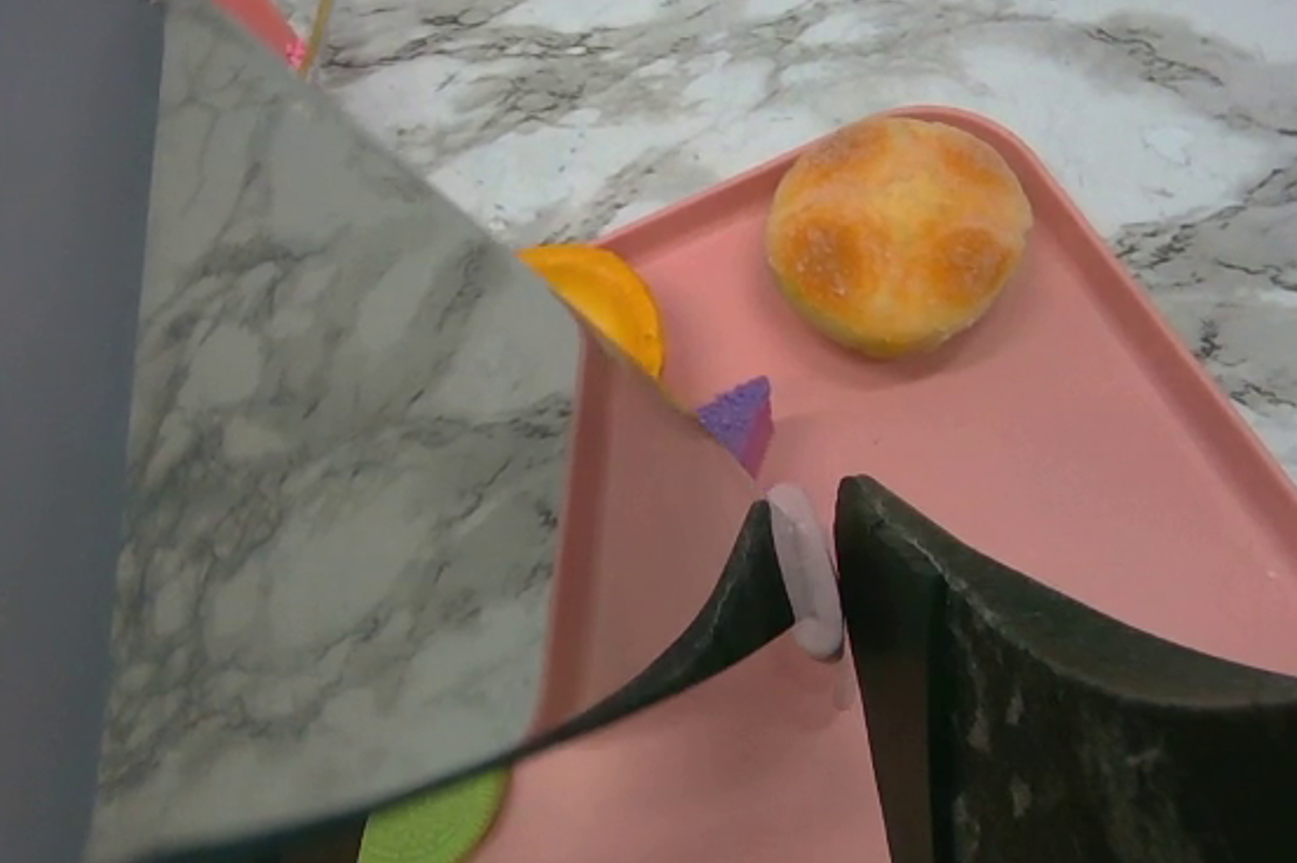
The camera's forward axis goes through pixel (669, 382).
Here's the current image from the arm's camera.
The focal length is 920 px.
**In centimetres, what is the displacement from the camera's optical center to the bun? Use the axes x right, y down, z forward.**
(5.6, -3.8, 22.4)

